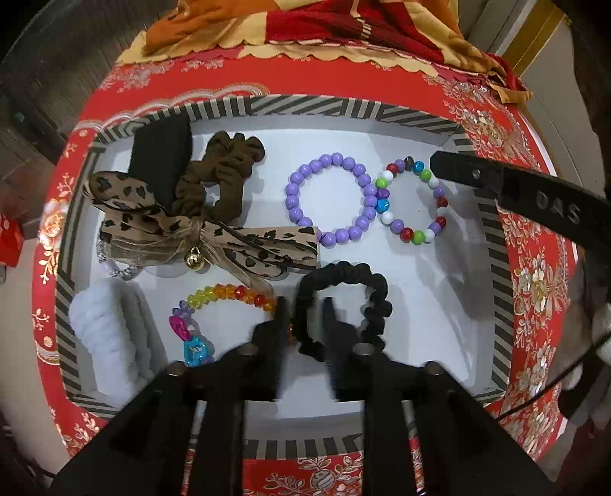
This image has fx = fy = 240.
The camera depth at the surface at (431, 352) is 13.9 centimeters.
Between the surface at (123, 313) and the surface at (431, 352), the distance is 20.6 centimeters.
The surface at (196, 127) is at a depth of 15.9 centimeters.
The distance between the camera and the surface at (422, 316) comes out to 14.5 centimeters.
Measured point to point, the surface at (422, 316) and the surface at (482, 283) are 6.2 centimeters apart.
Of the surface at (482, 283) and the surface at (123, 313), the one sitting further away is the surface at (482, 283).
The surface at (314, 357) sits 12.7 centimeters from the camera.
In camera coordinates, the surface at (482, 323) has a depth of 13.9 centimeters.
